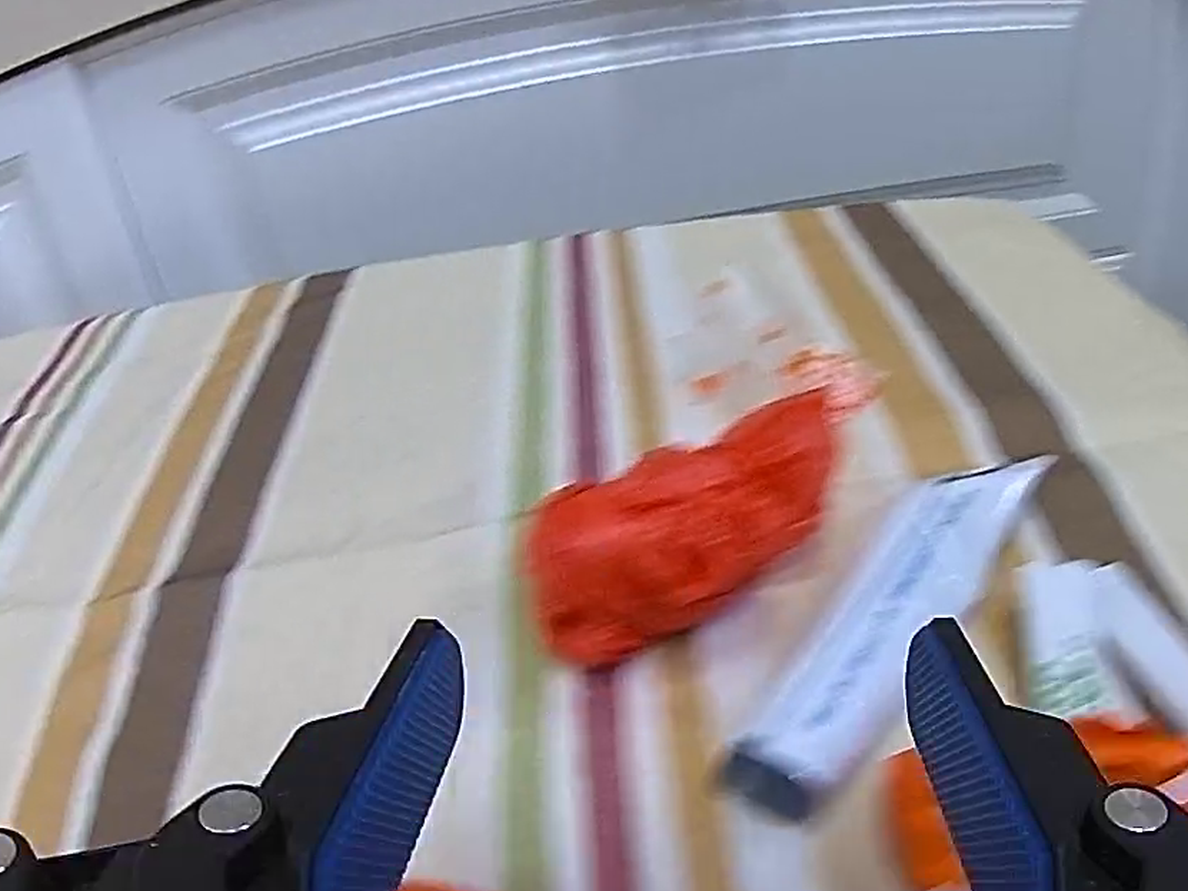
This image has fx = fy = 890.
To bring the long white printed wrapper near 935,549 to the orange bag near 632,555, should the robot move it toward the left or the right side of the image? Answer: left
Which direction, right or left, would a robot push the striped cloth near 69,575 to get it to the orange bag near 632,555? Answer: right
